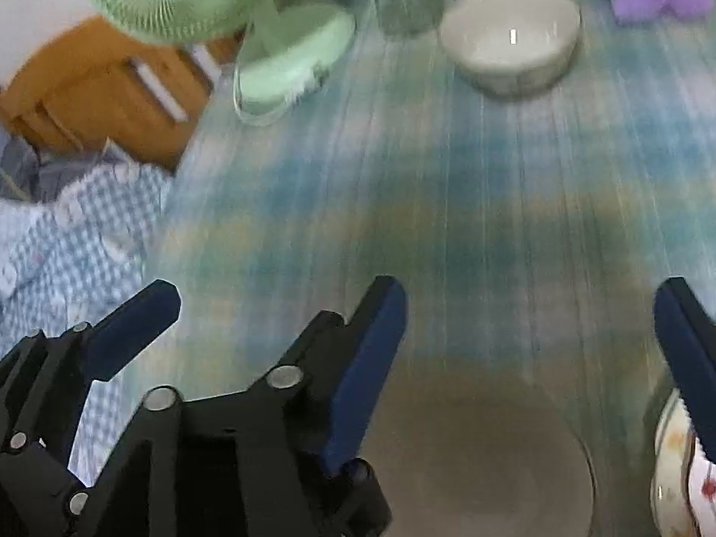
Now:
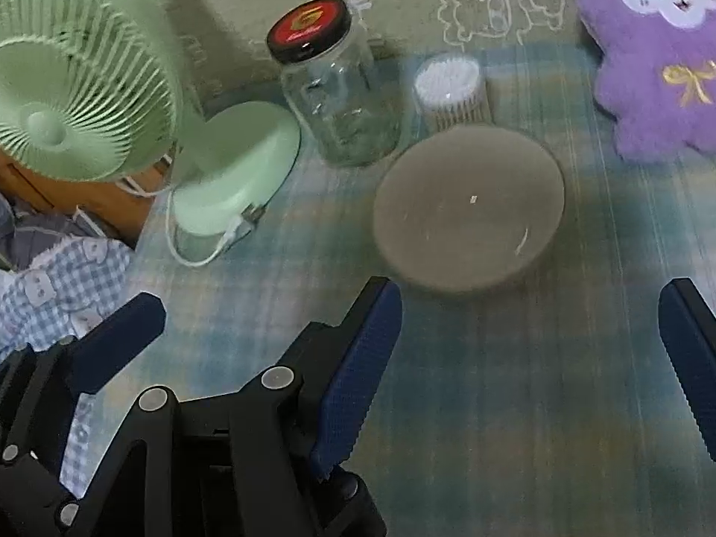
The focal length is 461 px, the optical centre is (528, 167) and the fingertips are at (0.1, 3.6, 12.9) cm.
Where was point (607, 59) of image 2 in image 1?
out of view
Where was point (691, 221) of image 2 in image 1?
[674, 58]
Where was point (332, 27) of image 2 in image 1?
out of view
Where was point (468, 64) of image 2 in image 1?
out of view
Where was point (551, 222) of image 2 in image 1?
[572, 30]
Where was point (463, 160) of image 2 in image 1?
out of view
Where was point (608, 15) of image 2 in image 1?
out of view
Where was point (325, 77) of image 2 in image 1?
out of view
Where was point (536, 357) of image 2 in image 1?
[562, 136]
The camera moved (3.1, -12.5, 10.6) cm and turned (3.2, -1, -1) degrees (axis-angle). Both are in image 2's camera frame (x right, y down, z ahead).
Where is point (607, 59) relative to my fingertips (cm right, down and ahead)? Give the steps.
Match in image 1: out of view, so can't triangulate
Estimated depth ≈ 35.9 cm
Right of the camera ≈ 6.3 cm
Down from the camera ≈ -8.7 cm
Offset = (right, down, depth) − fingertips = (6.3, -8.7, 35.9) − (0.1, 3.6, 12.9) = (6.2, -12.3, 23.0) cm
Between the fingers? no
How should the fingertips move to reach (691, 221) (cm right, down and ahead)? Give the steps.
Match in image 1: (674, 58)
Lens distortion: too large to triangulate
Estimated depth ≈ 33.3 cm
Right of the camera ≈ 12.3 cm
Down from the camera ≈ 4.1 cm
Offset = (right, down, depth) − fingertips = (12.3, 4.1, 33.3) − (0.1, 3.6, 12.9) = (12.2, 0.5, 20.4) cm
Between the fingers? no
